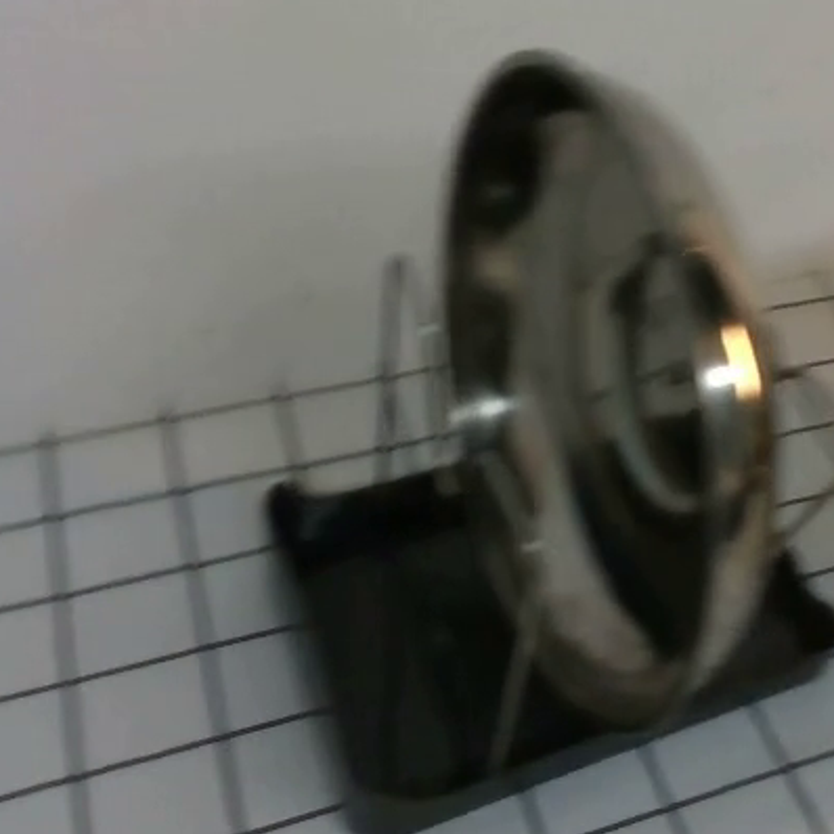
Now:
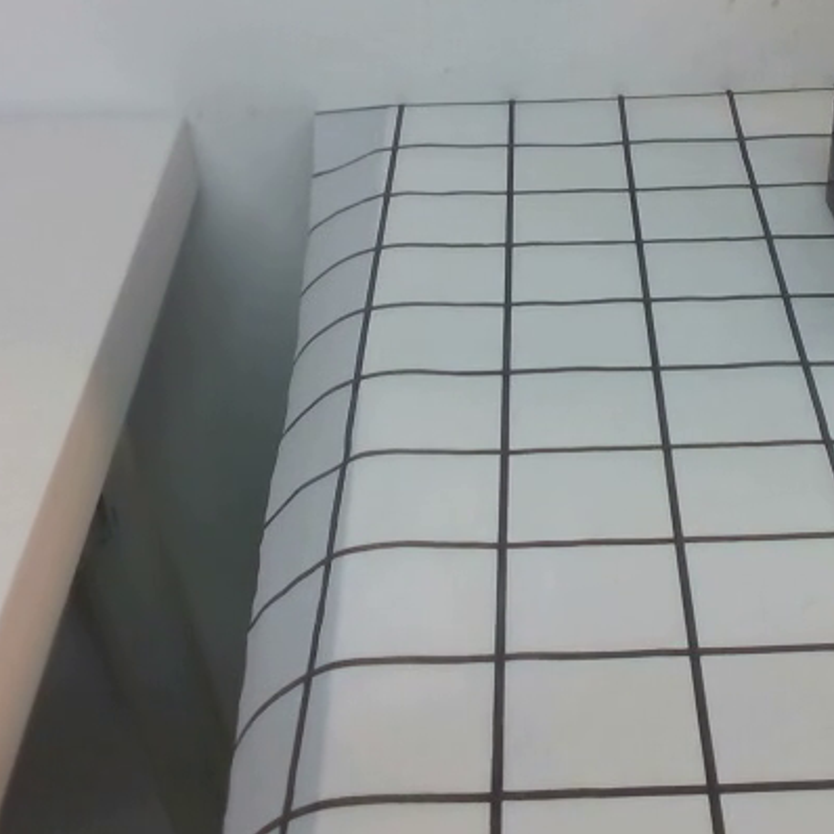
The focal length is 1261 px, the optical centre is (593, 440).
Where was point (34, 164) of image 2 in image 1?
out of view
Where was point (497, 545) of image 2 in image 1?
out of view
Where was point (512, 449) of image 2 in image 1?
out of view
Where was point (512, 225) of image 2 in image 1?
out of view
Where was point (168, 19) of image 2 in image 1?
out of view
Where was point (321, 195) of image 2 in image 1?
out of view
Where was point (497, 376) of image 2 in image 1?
out of view
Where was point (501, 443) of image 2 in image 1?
out of view
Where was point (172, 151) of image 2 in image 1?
out of view
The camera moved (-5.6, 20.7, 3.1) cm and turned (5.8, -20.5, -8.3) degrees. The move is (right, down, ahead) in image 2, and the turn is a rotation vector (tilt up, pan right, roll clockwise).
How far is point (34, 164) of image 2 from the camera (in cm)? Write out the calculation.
In image 1: out of view, so can't triangulate
Depth ≈ 57.0 cm
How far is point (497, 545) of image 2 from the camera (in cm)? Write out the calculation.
In image 1: out of view, so can't triangulate
Depth ≈ 38.5 cm
